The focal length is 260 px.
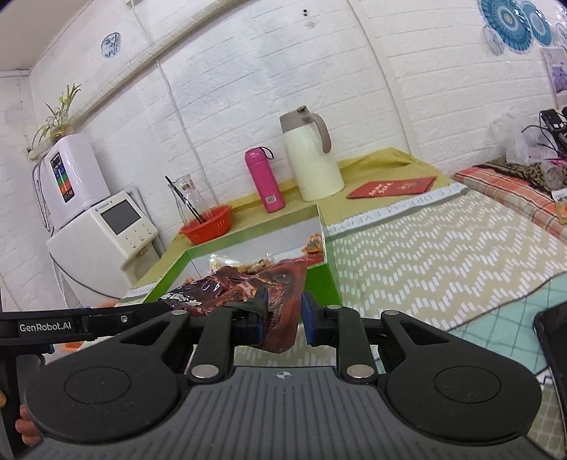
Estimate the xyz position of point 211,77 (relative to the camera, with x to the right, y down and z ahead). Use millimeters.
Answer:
(-237, -496, 734)

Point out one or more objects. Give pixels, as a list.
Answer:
- black phone (553,340)

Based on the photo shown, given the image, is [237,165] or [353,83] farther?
[237,165]

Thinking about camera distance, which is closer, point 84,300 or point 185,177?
point 185,177

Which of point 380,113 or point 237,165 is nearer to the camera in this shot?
point 380,113

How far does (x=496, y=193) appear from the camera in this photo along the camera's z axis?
0.505m

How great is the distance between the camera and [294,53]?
2.250 feet

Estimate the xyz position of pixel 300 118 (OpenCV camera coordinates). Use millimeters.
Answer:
(42, -300, 665)

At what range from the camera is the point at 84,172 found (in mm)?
717

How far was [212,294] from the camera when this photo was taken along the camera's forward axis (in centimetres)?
17.2

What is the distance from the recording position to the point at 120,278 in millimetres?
772

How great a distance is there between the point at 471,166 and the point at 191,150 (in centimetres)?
98.0

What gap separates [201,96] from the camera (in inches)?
29.93

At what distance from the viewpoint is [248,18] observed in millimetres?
646

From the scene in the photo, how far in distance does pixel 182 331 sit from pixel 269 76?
0.824m

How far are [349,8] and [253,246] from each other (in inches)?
31.16

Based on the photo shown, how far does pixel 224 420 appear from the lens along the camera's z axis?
0.134 ft

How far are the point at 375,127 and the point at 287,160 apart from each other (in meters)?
0.301
